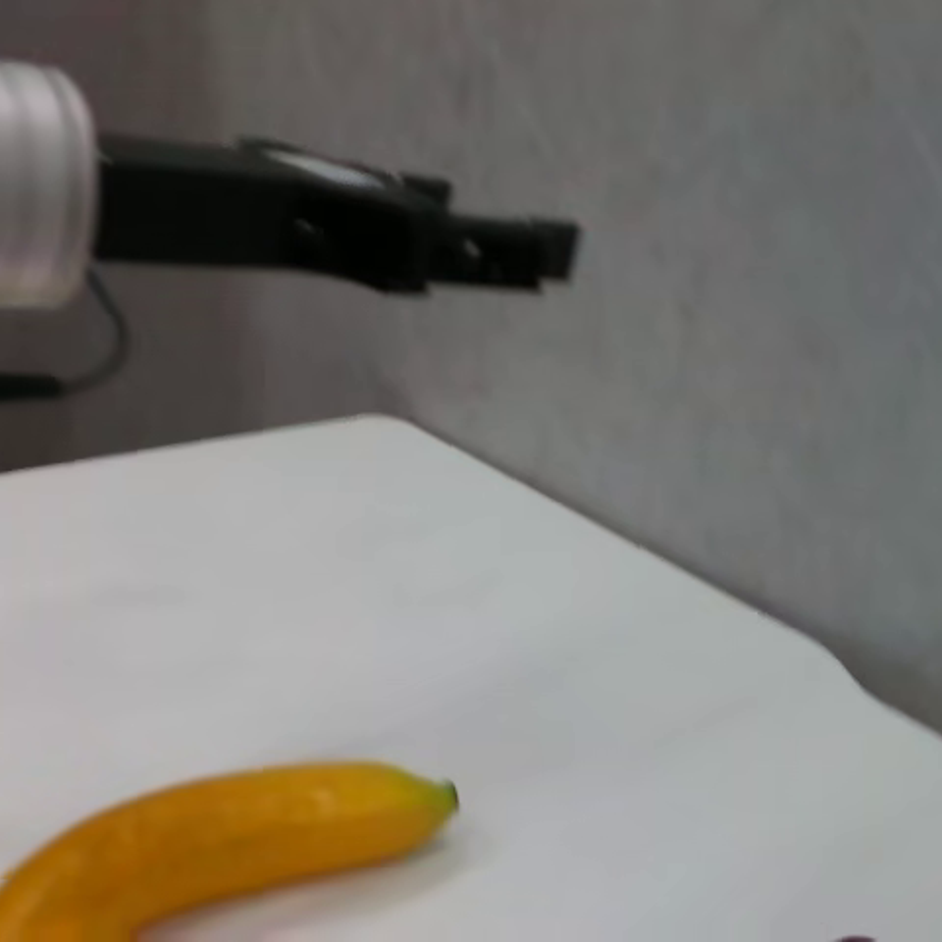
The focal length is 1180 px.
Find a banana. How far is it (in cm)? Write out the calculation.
Location: (210, 842)
Opposite edges: (187, 784), (223, 900)
Apparent size = sqrt((223 - 187)^2 + (900 - 784)^2) = 121 px
Physical size: about 4.2 cm
Distance = focal length * physical size / apparent size = 1180 * 4.2 / 121 = 41.0 cm
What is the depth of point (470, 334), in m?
0.836
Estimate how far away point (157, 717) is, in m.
0.521
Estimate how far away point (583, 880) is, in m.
0.461
